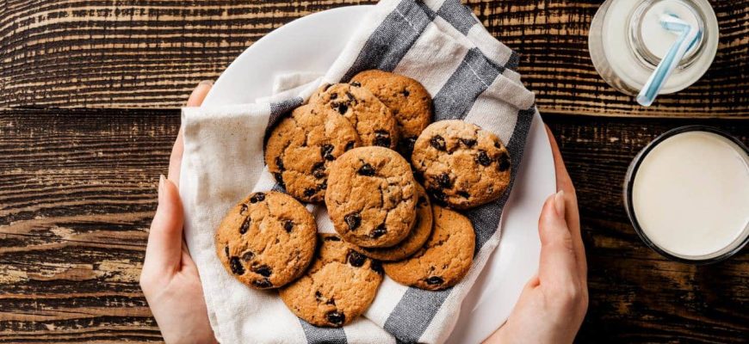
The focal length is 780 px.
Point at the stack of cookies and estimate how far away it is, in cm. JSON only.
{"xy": [363, 199], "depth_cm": 49.7}
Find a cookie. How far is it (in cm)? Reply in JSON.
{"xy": [334, 285], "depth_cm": 51.7}
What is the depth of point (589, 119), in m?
0.589
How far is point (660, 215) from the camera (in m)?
0.559
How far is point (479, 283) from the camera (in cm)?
53.3
